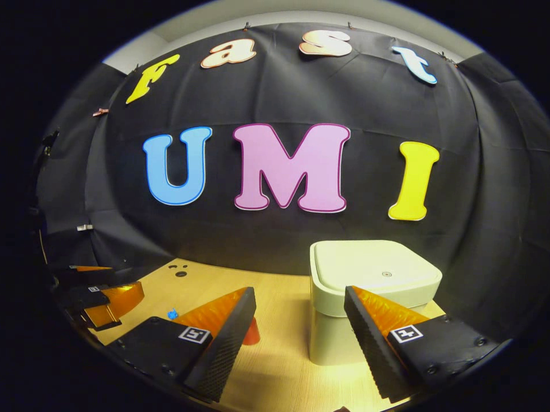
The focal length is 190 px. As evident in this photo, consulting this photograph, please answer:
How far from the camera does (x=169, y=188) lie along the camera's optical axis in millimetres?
603

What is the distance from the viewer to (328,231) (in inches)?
22.62

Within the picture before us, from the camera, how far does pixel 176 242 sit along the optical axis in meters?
0.73

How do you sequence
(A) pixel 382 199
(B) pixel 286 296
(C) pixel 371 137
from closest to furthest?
(C) pixel 371 137
(A) pixel 382 199
(B) pixel 286 296

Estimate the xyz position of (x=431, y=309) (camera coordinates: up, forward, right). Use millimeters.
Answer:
(-371, 321, 472)

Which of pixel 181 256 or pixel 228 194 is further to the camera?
pixel 181 256

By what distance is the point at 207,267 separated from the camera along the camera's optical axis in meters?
0.76

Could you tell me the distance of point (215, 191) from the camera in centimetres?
59.9

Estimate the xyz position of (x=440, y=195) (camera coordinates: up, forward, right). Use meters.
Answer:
(0.049, 0.441, 0.566)

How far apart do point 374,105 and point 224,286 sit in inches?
34.68

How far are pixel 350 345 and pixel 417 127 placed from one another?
677 millimetres

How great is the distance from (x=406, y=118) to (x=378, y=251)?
487mm

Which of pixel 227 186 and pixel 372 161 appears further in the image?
pixel 227 186

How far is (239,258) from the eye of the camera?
27.88 inches

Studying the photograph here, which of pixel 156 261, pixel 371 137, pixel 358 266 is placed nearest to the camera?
pixel 358 266

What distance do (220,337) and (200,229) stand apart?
2.157 feet

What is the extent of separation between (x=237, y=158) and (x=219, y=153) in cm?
6.7

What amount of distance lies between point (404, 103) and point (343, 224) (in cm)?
51.6

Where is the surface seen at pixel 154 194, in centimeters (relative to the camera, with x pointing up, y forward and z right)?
(5.4, 62.2, -48.8)

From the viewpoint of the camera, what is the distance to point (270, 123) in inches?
19.92

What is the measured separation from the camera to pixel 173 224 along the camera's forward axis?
681 millimetres

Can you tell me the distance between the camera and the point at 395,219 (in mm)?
509

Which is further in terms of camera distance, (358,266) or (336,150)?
(336,150)
